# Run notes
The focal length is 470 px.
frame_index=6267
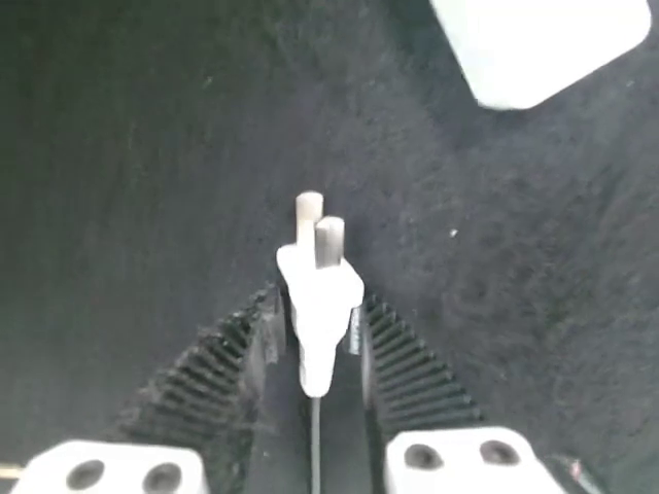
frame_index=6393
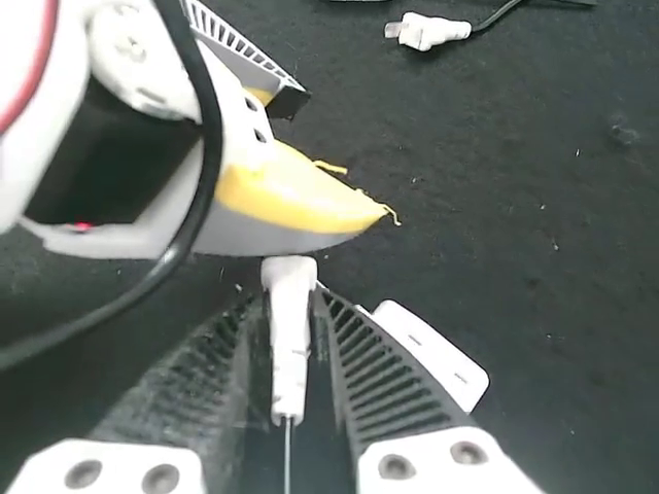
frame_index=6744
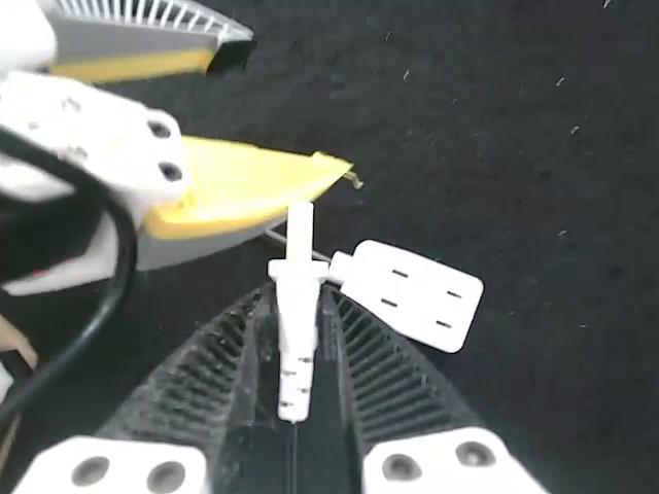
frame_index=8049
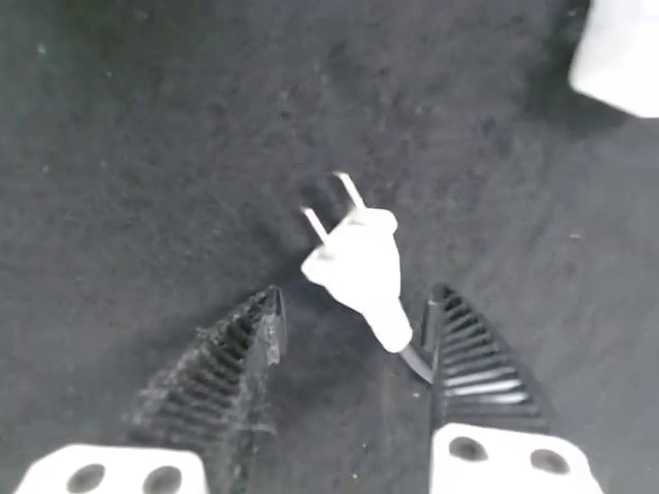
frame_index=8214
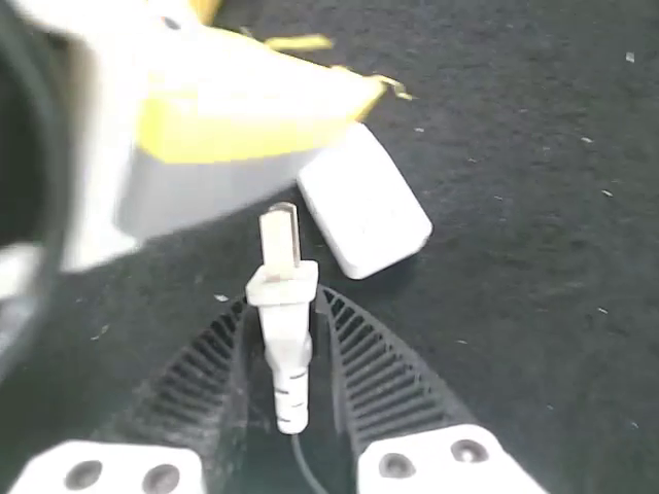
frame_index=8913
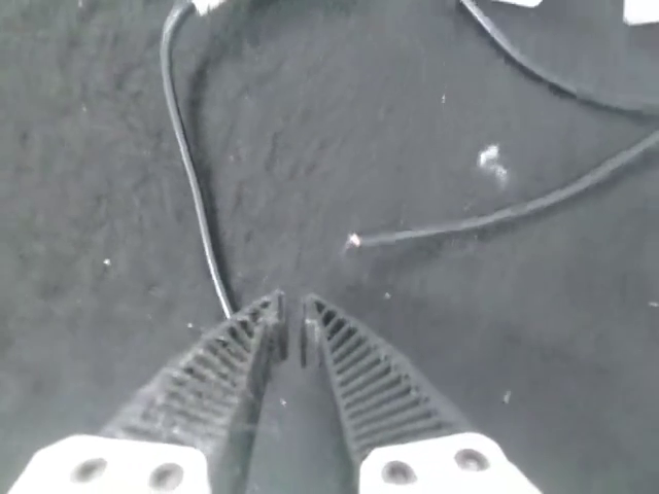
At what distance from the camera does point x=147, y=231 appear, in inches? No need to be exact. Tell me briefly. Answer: Along the camera's viewing axis, point x=147, y=231 is 6 inches out.
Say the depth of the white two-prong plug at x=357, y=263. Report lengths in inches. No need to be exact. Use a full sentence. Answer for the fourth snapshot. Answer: The estimated depth of the white two-prong plug at x=357, y=263 from the camera is 5 inches.
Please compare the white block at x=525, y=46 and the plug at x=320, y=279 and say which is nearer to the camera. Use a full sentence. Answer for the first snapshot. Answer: For the white block at x=525, y=46 versus the plug at x=320, y=279, closer to the camera is the white block.
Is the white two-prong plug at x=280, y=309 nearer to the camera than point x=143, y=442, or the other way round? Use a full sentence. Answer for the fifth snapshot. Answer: The nearer to the camera, of point x=143, y=442 and the white two-prong plug at x=280, y=309, is point x=143, y=442.
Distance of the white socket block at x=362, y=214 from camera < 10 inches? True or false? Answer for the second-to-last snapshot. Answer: true
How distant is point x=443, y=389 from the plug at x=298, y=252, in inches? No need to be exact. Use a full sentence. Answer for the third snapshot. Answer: A string stretched from the plug at x=298, y=252 to point x=443, y=389 would measure 2 inches.
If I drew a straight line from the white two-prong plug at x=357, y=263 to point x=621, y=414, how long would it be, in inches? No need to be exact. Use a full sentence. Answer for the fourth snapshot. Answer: Taking depth into account, the white two-prong plug at x=357, y=263 and point x=621, y=414 are 5 inches apart.
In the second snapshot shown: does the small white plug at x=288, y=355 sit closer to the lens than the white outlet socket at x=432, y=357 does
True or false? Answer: true
